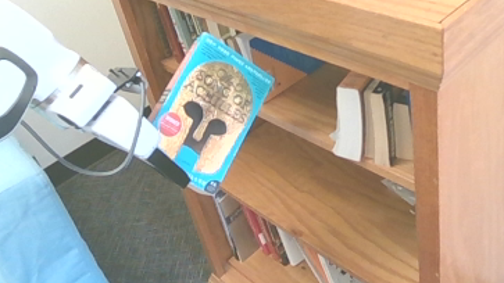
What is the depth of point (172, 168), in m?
0.760
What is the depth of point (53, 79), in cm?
64.7
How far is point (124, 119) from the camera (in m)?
0.642
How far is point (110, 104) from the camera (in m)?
0.644
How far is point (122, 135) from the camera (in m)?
0.640
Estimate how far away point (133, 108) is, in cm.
64.9
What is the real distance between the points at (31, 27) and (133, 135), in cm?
17.4
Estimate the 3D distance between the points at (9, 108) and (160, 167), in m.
0.220
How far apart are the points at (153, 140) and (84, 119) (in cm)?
8.3
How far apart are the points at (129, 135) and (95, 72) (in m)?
0.092
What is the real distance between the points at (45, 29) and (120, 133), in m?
0.158
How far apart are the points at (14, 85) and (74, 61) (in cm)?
8.7
